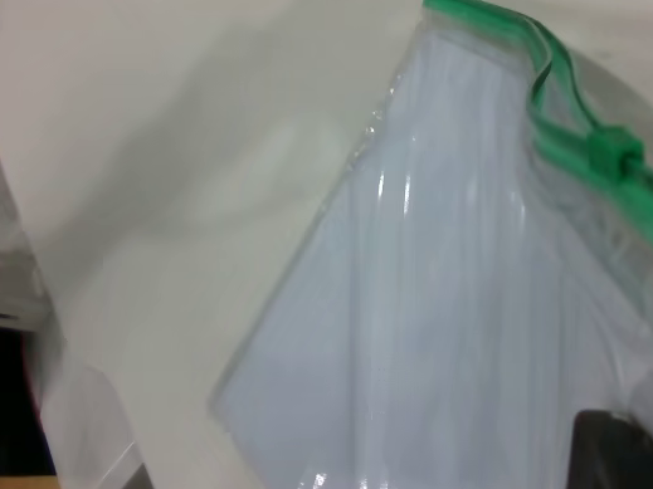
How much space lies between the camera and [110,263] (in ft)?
1.68

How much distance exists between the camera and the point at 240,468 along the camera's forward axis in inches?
15.04

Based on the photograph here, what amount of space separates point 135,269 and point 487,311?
0.27 metres

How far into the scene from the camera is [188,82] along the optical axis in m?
0.49

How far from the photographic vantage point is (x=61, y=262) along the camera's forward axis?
1.831ft

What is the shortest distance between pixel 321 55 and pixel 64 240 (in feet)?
0.86

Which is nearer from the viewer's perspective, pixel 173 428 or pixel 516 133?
pixel 516 133

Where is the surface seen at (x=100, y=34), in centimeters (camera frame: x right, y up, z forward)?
(-16.9, 15.7, 58.2)

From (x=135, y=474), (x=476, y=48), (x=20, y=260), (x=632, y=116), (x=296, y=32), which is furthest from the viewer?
(x=20, y=260)

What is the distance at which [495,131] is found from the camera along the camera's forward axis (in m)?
0.31

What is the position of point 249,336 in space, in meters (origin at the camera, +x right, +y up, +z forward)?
(-0.039, -0.047, 0.393)

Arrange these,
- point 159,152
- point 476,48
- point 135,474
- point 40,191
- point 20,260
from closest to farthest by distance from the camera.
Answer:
point 476,48 → point 159,152 → point 40,191 → point 135,474 → point 20,260

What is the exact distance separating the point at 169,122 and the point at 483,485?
0.31m

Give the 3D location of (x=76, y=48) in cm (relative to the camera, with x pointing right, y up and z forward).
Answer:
(-19.4, 15.3, 60.6)

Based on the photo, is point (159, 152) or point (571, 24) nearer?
point (571, 24)

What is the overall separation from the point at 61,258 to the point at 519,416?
38.9 cm

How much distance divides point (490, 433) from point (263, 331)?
13.9 cm

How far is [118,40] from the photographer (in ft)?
1.84

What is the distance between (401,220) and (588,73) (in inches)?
3.77

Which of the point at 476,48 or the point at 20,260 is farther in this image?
the point at 20,260

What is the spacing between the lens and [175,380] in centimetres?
43.6

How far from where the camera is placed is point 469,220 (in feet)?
1.02

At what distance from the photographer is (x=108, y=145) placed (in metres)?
0.54
